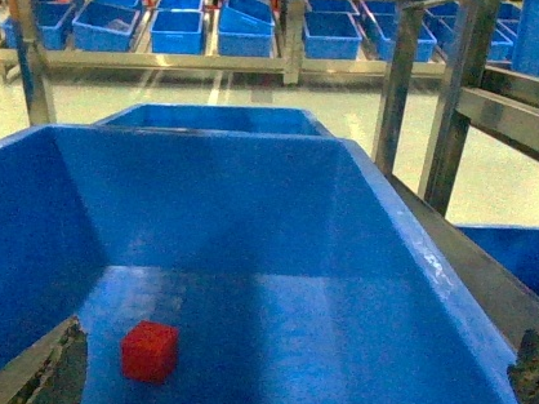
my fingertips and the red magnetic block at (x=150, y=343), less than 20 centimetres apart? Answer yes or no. no
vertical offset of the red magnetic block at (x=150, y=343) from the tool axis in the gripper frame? down: 22.4 centimetres
